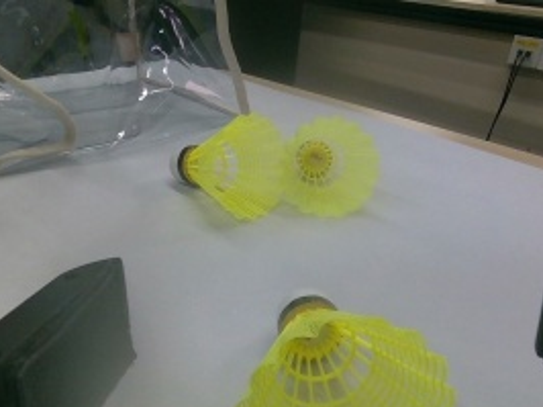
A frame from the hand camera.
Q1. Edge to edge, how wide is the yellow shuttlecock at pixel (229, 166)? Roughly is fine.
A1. It's about 56 millimeters across.

